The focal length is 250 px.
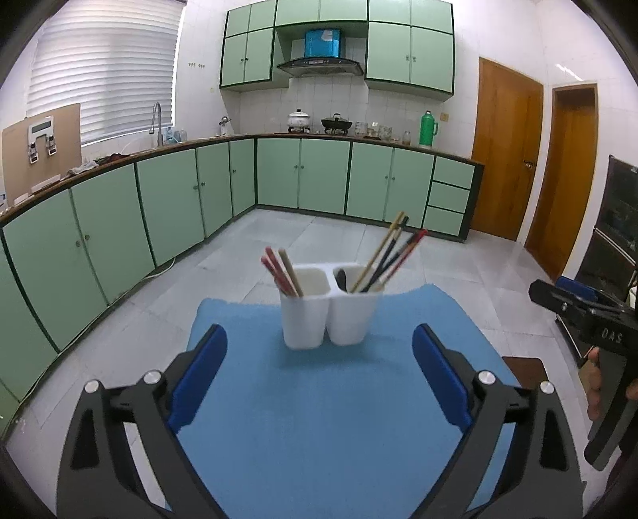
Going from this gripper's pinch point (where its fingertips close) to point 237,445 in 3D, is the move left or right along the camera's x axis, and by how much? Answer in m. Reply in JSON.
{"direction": "left", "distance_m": 0.105}

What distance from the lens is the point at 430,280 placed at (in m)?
1.520

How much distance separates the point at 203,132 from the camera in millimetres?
2066

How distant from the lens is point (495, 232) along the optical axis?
2.411 meters

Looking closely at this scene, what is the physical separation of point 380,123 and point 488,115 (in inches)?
49.21

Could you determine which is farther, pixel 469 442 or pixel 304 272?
pixel 304 272

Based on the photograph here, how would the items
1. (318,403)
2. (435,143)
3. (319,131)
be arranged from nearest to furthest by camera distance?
(318,403) < (435,143) < (319,131)

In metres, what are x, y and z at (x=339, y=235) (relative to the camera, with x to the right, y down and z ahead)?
(0.161, -0.219, 2.031)

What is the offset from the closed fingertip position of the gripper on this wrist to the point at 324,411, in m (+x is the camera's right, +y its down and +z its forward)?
(0.006, 0.168, 0.158)

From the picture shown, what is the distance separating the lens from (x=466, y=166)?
1.728m

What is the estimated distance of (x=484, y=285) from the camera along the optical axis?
1.481 m

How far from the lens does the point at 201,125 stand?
2.005m

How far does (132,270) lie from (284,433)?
1401 millimetres

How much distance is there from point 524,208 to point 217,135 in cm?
366.6

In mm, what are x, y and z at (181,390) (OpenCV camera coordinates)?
(-52, 48, 71)

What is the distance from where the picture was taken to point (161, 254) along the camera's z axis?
4.447ft

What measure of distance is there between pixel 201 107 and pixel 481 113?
2933 mm

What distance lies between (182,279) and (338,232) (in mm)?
1290

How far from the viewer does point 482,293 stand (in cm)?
139.8

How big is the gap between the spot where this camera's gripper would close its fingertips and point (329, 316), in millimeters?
241

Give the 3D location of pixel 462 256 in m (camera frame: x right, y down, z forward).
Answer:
(1.218, -0.048, 1.859)

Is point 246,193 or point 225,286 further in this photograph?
point 246,193

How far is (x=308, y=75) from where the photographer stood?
2.107 meters

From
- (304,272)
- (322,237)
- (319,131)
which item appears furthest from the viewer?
(319,131)

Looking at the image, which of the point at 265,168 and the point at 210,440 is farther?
the point at 265,168

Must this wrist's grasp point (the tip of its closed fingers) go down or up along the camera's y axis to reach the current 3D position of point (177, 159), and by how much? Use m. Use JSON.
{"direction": "up", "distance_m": 0.694}

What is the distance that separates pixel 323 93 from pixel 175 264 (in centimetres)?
226.9
